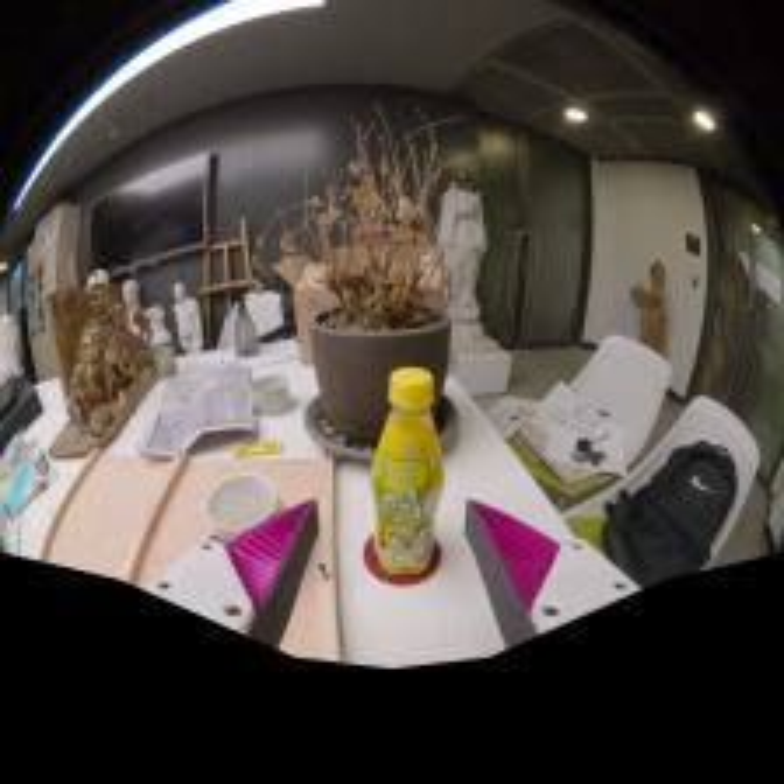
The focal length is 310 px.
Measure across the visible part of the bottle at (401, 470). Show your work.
True size: about 5.6 cm
Edges: (372, 470), (442, 470)
Size in the image = 442 - 372 = 70 px
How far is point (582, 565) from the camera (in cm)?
7.8
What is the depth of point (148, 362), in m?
0.737
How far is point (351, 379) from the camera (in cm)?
42.4
